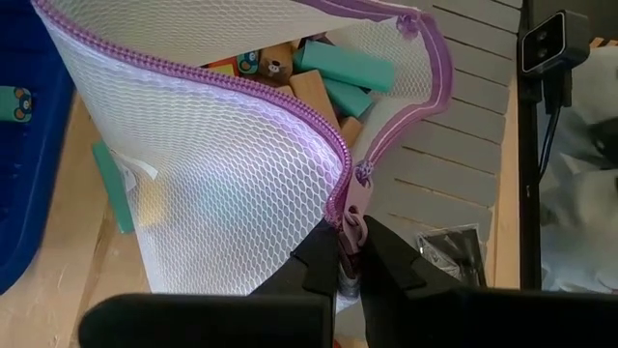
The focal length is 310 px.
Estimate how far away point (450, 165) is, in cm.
30.1
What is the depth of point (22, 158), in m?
0.244
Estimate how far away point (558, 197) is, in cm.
31.0
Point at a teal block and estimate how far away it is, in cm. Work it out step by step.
Location: (108, 169)
Edge pixels: (99, 142), (130, 232)
Apparent size = sqrt((130 - 99)^2 + (232 - 142)^2) = 95 px
Actual size ≈ 7.8 cm
Distance from the camera = focal length * actual size / apparent size = 310 * 7.8 / 95 = 25.5 cm
